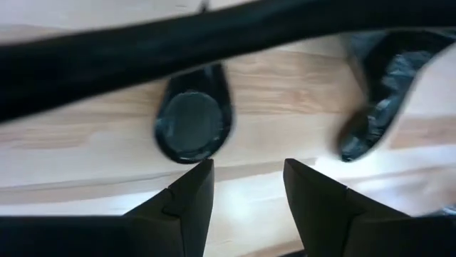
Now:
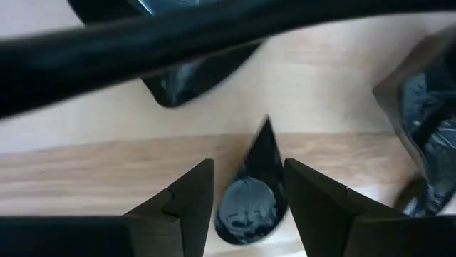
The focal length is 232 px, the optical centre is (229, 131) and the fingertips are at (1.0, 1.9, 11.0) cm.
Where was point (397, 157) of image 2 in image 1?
[344, 86]
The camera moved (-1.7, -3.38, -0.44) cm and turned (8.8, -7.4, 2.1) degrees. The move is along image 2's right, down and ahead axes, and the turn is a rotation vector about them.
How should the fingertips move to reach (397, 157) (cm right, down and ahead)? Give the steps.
Match in image 1: (344, 86)
Lens distortion: small
With the camera's turn undone = (344, 86) rotated by (-8.8, 7.4, -2.1) degrees = (380, 115)
Shift in y = 115 - 157 = -42 px
Pixels from centre = 115 - 131 = -16 px
Depth = (focal length · move down - pixels from centre · move ahead) / shift = (232 · (-3.38) - (-16) · (-0.44)) / (-42) = (-784.16 - 7.04) / (-42) = -791.2 / (-42) = 18.8 cm
Right of the camera ≈ 13.8 cm
Down from the camera ≈ 2.2 cm
Offset = (right, down, depth) - fingertips = (13.8, 2.2, 18.8) - (1.0, 1.9, 11.0) = (12.8, 0.3, 7.8) cm
Between the fingers? no
